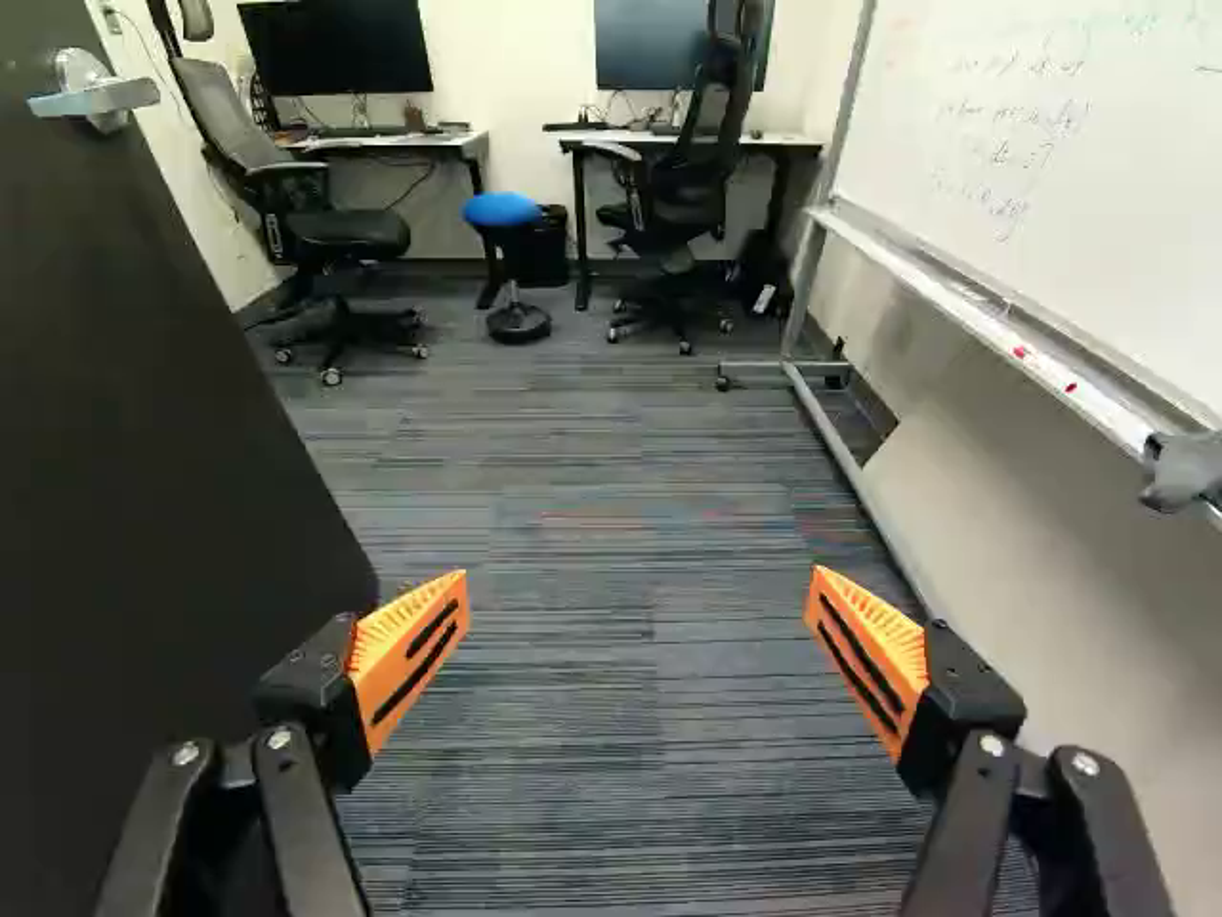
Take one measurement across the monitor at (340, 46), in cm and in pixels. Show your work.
Physical size ≈ 80.9 cm
Edges: (250, 49), (423, 44)
Size in pixels = √((423 - 250)² + (49 - 44)²) = 173 px
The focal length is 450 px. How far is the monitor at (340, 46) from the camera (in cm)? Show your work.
Distance from the camera = focal length · physical size / size in pixels = 450 · 80.9 / 173 = 210.4 cm
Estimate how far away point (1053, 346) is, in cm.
72.5
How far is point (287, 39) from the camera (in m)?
1.99
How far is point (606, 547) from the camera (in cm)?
127.7
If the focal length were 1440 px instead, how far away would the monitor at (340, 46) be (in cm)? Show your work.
Distance from the camera = focal length · physical size / size in pixels = 1440 · 80.9 / 173 = 673.4 cm
